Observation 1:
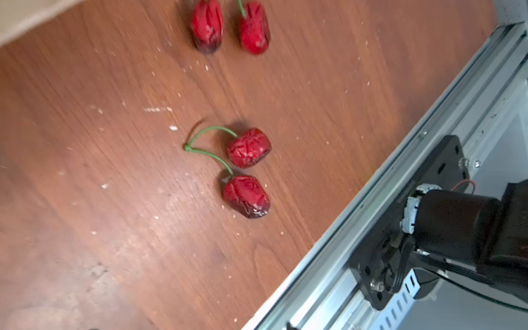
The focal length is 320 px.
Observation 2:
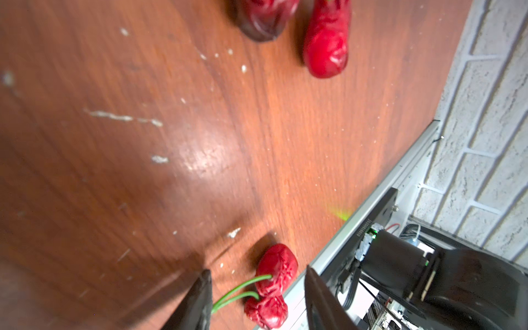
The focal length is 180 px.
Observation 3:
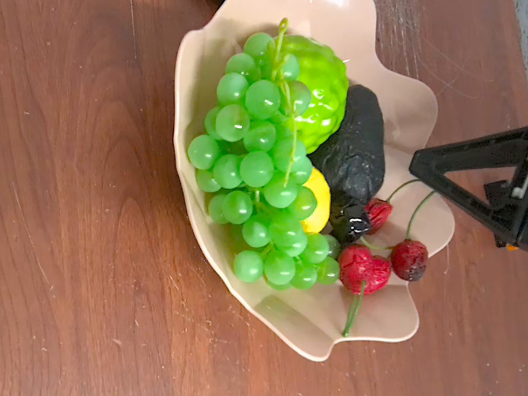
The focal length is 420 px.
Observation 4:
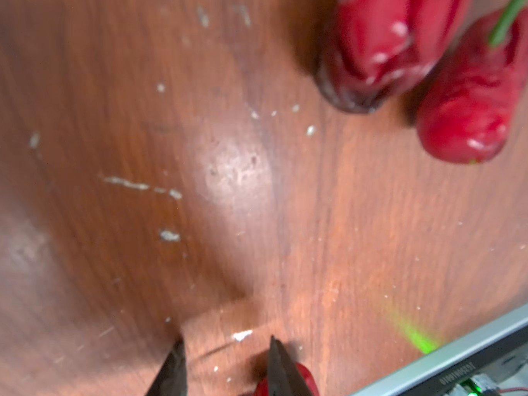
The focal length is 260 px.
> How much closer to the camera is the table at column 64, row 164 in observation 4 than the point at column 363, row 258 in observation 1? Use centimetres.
29.1 centimetres
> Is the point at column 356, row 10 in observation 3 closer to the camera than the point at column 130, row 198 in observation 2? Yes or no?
No
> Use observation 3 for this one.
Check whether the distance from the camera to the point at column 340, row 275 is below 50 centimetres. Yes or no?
Yes
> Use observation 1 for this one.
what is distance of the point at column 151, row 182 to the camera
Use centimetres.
Roughly 19.9 centimetres
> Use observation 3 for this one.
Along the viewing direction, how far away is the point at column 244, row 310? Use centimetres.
Roughly 31.6 centimetres
